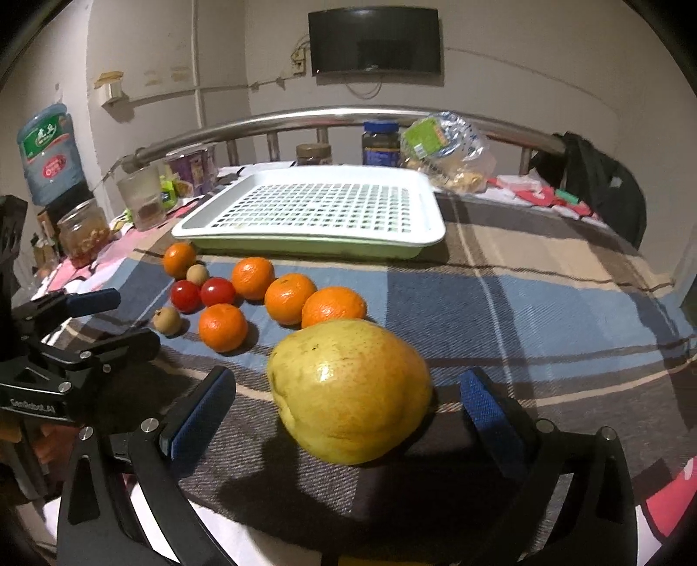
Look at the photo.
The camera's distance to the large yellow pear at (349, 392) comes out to 8.9 cm.
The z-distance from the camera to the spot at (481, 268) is 24.9 cm.
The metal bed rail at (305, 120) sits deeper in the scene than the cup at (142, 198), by 22.2 cm.
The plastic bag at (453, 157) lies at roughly 40.7 cm from the camera.
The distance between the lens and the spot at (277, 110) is 145.0 cm.
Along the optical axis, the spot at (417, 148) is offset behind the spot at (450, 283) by 19.4 cm.
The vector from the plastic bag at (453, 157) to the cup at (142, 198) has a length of 56.2 cm.
